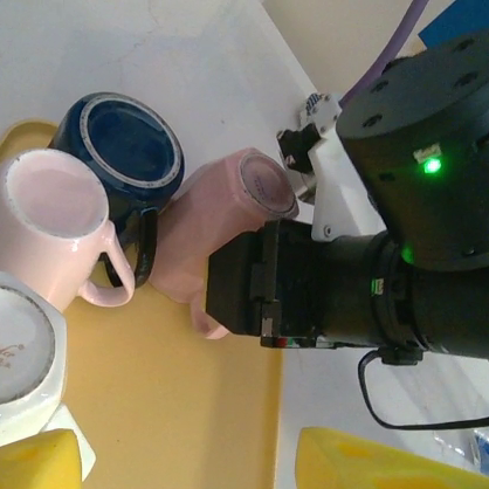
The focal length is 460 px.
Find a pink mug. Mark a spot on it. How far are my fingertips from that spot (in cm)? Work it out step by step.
Where the fingertips would meet: pixel (188, 451), depth ≈ 9.4 cm
Pink mug: pixel (239, 192), depth ≈ 28.6 cm
Forward = object depth - fingertip depth = 28.6 - 9.4 = 19.2 cm
Right of the fingertips ≈ 3.5 cm
Down from the fingertips ≈ -8.9 cm
Straight-line distance = √(forward² + right² + down²) = √(19.2² + 3.5² + (-8.9)²) = 21.4 cm
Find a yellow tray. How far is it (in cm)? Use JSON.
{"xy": [176, 408], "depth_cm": 32.4}
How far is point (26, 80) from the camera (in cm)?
38.0
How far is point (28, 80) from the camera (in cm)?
38.1
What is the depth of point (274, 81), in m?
0.602
